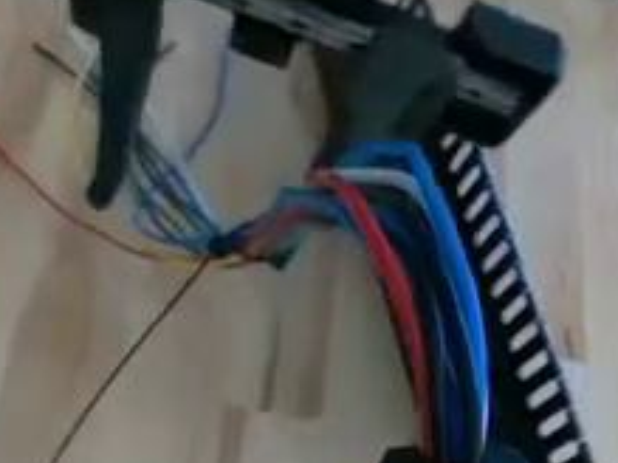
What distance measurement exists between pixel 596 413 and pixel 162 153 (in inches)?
9.49

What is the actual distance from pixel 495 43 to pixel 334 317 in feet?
0.586

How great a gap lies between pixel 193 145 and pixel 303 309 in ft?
0.322

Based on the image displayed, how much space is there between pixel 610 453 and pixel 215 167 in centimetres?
23.3

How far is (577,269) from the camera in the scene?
47.3 centimetres

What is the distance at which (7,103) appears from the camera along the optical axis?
1.444ft

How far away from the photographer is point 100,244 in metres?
0.415

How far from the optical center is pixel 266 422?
38.9 centimetres

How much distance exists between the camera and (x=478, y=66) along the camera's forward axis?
28.6 centimetres

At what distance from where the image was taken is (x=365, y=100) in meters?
0.278

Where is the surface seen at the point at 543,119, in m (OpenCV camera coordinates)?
(0.133, -0.062, 0.521)

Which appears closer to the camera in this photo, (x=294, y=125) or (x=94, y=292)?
(x=94, y=292)

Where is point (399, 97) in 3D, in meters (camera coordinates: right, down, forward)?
(0.027, -0.039, 0.277)

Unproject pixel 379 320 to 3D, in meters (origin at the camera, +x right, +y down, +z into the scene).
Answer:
(0.034, 0.042, 0.428)

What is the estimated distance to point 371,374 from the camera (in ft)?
1.355

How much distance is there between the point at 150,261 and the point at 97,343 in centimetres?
4.6

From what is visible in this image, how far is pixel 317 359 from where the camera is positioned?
0.410 meters

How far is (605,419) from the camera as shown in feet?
1.412

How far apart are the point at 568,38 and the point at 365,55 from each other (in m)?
0.307
